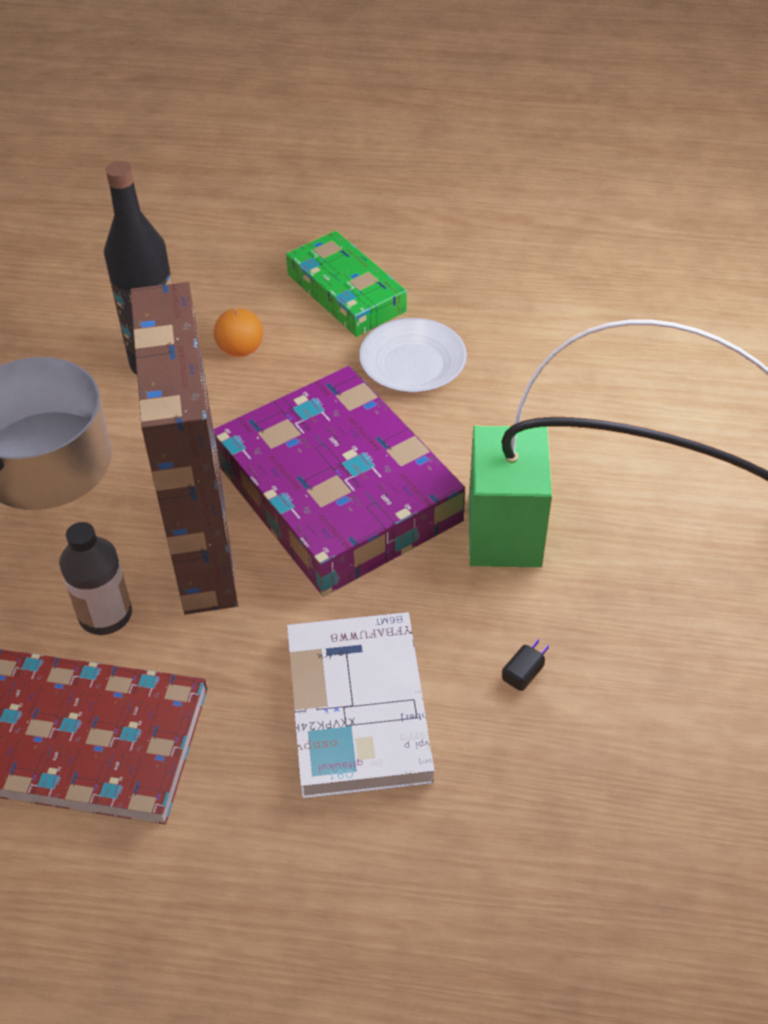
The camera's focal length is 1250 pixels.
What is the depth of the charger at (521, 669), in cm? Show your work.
Actual size ≈ 4.8 cm
Opposite edges: (509, 684), (537, 650)
Apparent size = √((537 - 509)² + (684 - 650)²) = 44 px
Distance = focal length · actual size / apparent size = 1250 · 4.8 / 44 = 136.4 cm
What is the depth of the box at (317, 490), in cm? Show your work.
Actual size ≈ 20.8 cm
Opposite edges: (270, 529), (403, 422)
Apparent size = √((403 - 270)² + (529 - 422)²) = 171 px
Distance = focal length · actual size / apparent size = 1250 · 20.8 / 171 = 152.0 cm
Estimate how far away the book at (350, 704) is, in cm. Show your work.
Actual size ≈ 13.2 cm
Opposite edges: (295, 711), (421, 697)
Apparent size = √((421 - 295)² + (711 - 697)²) = 127 px
Distance = focal length · actual size / apparent size = 1250 · 13.2 / 127 = 129.9 cm
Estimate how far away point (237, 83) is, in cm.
211.8
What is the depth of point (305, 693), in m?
1.313
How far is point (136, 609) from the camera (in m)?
1.419
